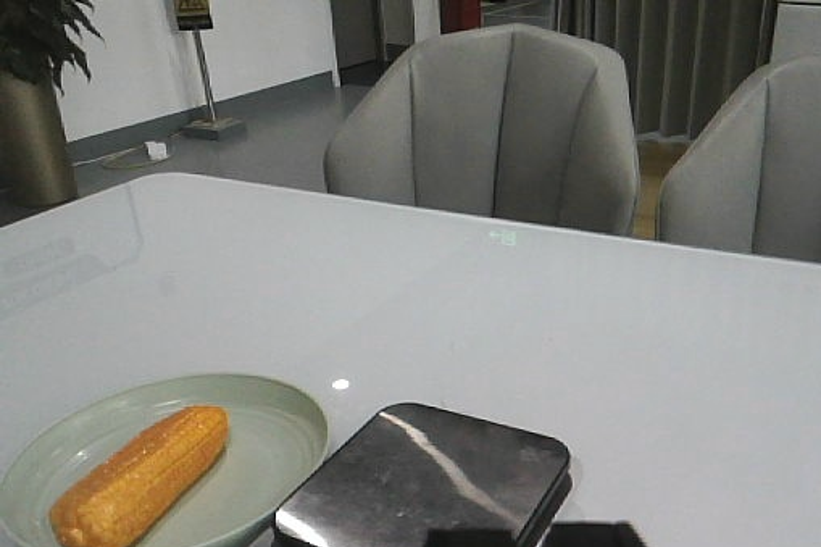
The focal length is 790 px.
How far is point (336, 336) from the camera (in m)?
0.706
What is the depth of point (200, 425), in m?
0.516
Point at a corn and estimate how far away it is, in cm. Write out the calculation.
Position in the image: (123, 496)
Edge pixels: (63, 545), (226, 417)
Size in the image = sqrt((226 - 63)**2 + (545 - 417)**2) = 207 px
True size ~ 12.5 cm
Depth = focal length * true size / size in the image = 790 * 12.5 / 207 = 47.7 cm
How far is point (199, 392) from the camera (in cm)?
58.8
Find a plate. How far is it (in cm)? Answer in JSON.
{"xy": [278, 426], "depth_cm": 56.6}
